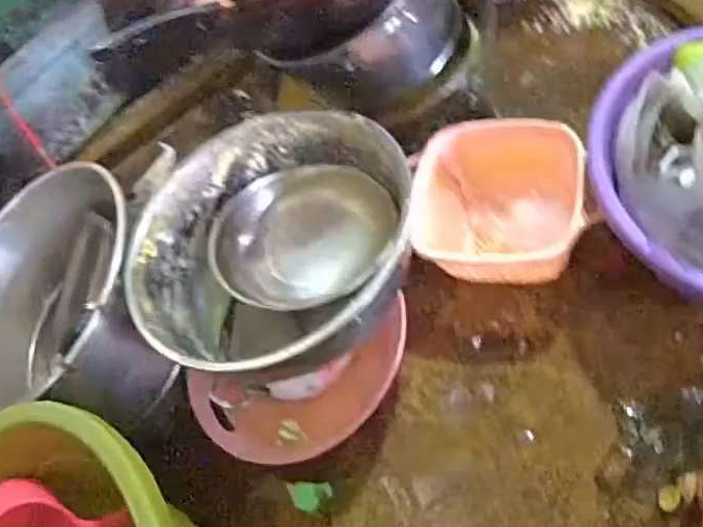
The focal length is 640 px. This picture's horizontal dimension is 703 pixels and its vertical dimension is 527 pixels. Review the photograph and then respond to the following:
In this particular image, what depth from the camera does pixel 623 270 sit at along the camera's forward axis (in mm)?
801

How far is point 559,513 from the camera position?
680 millimetres

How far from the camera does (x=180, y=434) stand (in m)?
0.889

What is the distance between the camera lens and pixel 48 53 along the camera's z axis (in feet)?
3.805

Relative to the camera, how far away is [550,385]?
760 millimetres

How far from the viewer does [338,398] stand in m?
0.828

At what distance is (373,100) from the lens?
0.879 m

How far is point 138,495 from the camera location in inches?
22.80
